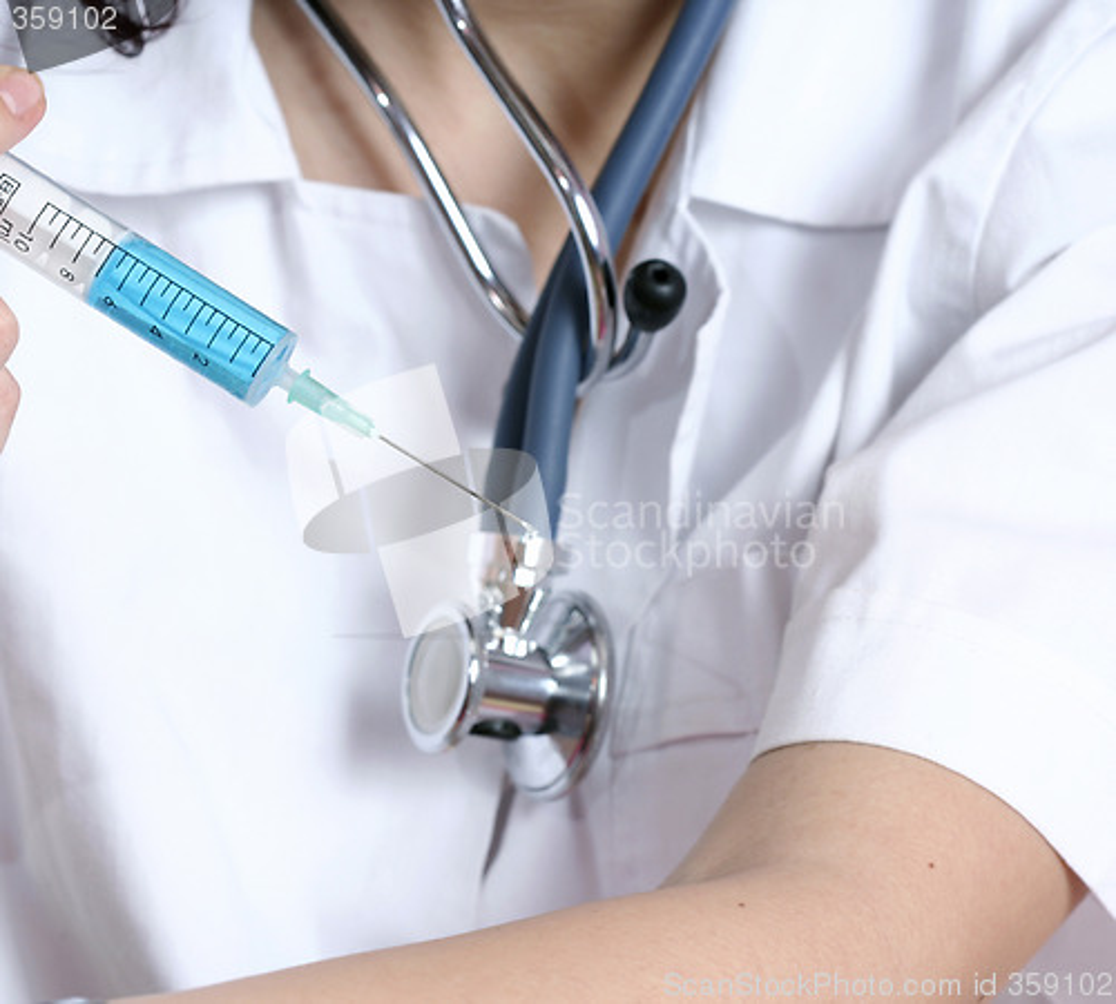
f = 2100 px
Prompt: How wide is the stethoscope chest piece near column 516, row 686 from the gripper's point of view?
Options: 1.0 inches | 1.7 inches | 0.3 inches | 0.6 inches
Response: 1.7 inches

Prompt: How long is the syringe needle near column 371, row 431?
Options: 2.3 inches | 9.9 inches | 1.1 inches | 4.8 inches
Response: 2.3 inches

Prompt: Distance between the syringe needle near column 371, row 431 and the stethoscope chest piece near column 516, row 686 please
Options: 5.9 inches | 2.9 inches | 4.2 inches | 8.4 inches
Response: 2.9 inches

